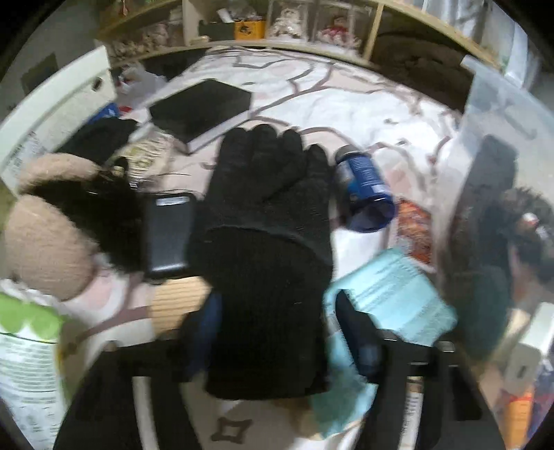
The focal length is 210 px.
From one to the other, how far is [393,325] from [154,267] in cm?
16.0

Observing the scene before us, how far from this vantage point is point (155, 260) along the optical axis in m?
0.13

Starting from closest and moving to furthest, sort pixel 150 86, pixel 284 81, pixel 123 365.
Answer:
pixel 123 365 < pixel 284 81 < pixel 150 86

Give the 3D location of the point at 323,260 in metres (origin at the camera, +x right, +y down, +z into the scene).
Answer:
(0.027, 0.014, 0.124)

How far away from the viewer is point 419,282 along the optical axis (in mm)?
124

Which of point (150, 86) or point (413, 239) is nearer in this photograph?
point (413, 239)

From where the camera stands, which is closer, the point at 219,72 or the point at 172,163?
the point at 172,163

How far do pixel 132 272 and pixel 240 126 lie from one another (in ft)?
0.72

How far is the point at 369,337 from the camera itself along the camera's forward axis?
2.87 inches

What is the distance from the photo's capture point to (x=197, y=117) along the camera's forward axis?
195 millimetres

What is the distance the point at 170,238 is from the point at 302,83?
367 millimetres

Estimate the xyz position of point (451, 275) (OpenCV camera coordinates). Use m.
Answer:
(0.167, 0.037, 0.154)

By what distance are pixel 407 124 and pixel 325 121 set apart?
0.18m

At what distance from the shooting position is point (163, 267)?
0.13 metres

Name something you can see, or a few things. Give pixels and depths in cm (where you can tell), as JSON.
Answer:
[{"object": "black power bank", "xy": [168, 232], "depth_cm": 14.4}, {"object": "black knit glove", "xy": [267, 215]}, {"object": "blue bottle", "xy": [364, 187], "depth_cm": 16.7}, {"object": "teal packet", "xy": [391, 301], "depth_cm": 11.7}]

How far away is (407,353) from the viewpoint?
61mm

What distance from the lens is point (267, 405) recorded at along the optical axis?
108 millimetres

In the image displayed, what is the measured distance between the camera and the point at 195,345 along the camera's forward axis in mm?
68
